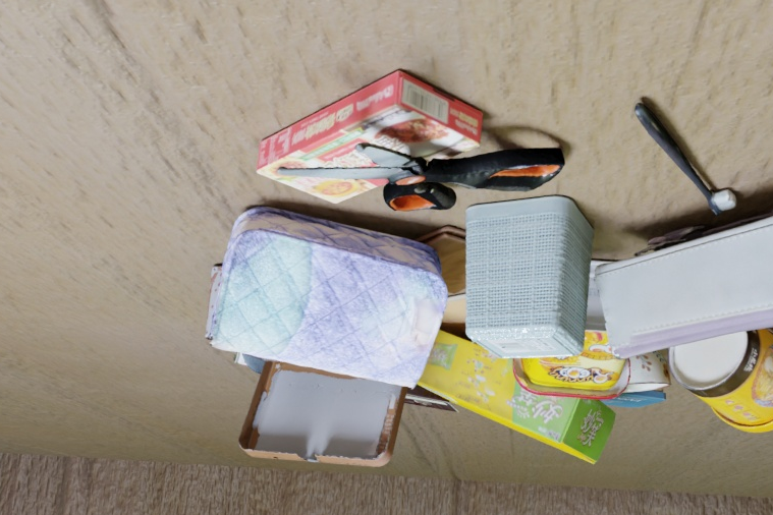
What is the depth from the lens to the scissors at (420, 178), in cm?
61.4
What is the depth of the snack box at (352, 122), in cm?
63.2
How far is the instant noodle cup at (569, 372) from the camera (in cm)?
89.6
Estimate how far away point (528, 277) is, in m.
0.72
